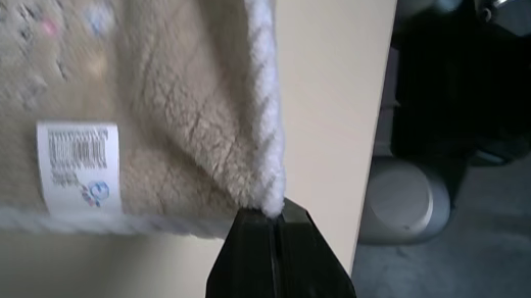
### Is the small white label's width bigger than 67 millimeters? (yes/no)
No

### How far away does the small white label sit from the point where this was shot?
I'd estimate 155 millimeters.

